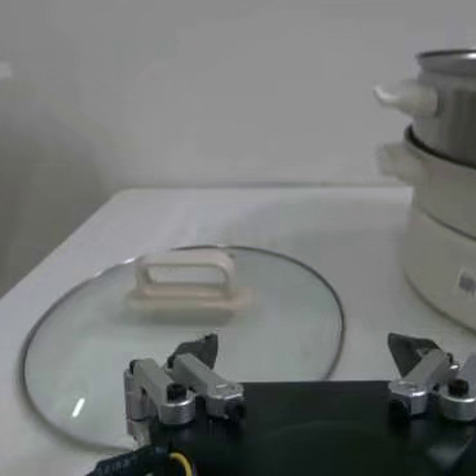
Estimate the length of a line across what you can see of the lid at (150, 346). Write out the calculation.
Physical size ≈ 28.2 cm
Endpoints: (25, 391), (327, 284)
Size in pixels = √((327 − 25)² + (391 − 284)²) = 320 px
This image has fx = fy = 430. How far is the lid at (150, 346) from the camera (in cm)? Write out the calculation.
Distance = focal length × physical size / size in pixels = 430 × 28.2 / 320 = 37.9 cm
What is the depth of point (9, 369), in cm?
34.4
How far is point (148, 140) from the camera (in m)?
0.71
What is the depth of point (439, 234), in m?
0.36
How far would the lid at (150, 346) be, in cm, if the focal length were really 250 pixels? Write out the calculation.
Distance = focal length × physical size / size in pixels = 250 × 28.2 / 320 = 22.0 cm
